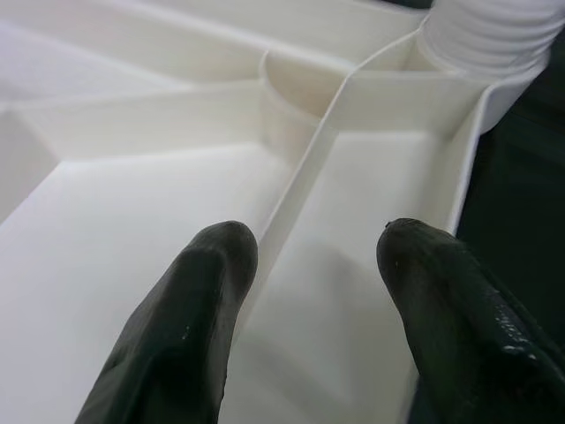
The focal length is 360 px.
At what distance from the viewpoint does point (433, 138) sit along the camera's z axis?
7.26 inches

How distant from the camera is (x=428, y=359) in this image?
7.3cm

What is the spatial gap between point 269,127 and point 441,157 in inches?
3.37

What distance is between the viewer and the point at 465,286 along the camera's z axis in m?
0.064

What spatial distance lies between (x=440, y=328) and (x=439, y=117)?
0.143 metres

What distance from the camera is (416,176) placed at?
17.1cm

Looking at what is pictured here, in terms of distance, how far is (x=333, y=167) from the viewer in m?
0.170

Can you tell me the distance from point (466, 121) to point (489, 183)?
32 mm

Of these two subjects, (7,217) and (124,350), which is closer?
(124,350)

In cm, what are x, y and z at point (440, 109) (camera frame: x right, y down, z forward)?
(7.8, -5.1, 17.8)

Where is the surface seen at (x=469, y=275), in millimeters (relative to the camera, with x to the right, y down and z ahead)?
(34, 12, 66)

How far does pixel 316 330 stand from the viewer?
117 millimetres

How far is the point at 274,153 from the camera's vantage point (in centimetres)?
19.3

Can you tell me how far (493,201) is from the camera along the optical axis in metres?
0.162

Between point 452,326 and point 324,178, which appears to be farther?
point 324,178

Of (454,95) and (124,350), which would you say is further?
(454,95)

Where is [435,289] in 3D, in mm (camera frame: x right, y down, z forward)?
(29, 15, 68)

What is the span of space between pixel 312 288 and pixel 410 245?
4.9 centimetres

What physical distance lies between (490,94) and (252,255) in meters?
0.132

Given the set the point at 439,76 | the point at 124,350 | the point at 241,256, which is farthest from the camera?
the point at 439,76

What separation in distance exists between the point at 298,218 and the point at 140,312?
0.094 meters

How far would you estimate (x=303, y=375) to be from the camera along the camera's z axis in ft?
0.366

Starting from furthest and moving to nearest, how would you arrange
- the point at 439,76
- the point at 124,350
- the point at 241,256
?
1. the point at 439,76
2. the point at 241,256
3. the point at 124,350
